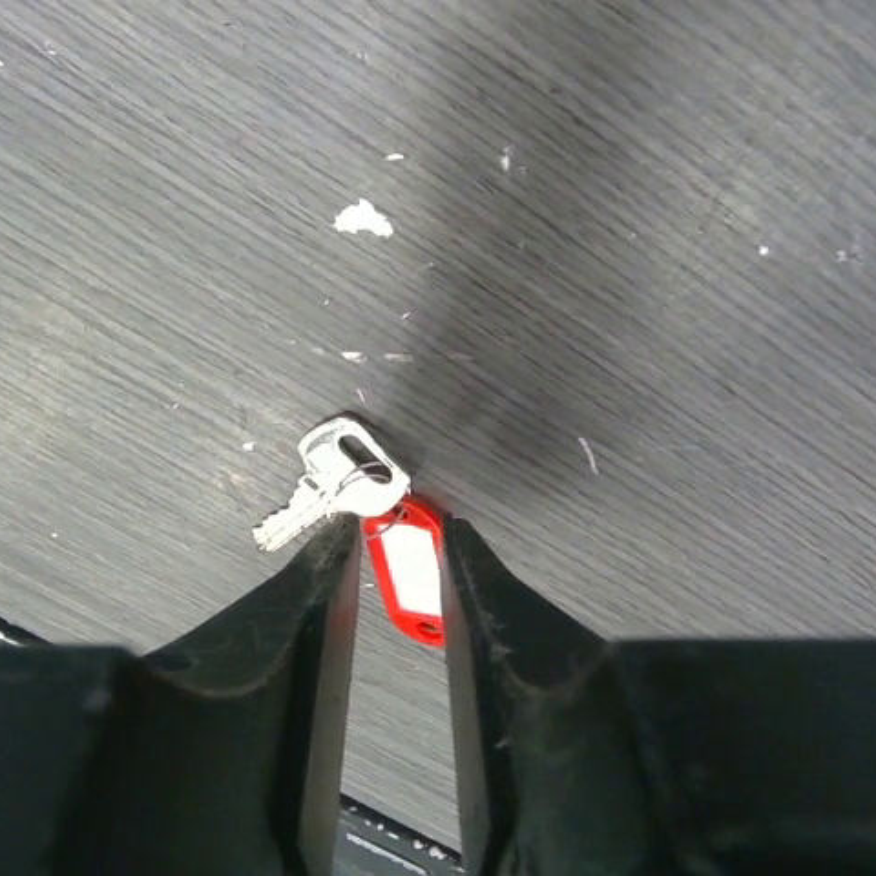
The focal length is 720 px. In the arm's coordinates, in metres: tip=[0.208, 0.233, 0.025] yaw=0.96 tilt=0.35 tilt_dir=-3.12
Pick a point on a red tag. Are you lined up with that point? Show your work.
Red tag: pixel (404, 539)
Where the gripper would land: (411, 492)
Error right in the picture ~ -0.001 m
Error up in the picture ~ -0.016 m
Picture right, in the arm's axes = (cos(yaw), sin(yaw)) = (cos(0.96), sin(0.96)) = (0.574, 0.819)
Picture up, in the arm's axes = (-sin(yaw), cos(yaw)) = (-0.819, 0.574)
Move = error right * picture right + error up * picture up = -0.001 * (0.574, 0.819) + (-0.016) * (-0.819, 0.574) = (0.013, -0.010) m
Goal = tip + move = (0.208, 0.233) + (0.013, -0.010) = (0.221, 0.223) m
Distance to move = sqrt(0.013**2 + (-0.010)**2) = 0.016 m
Lined up (within 0.02 m)? 0.016 < 0.02, so yes
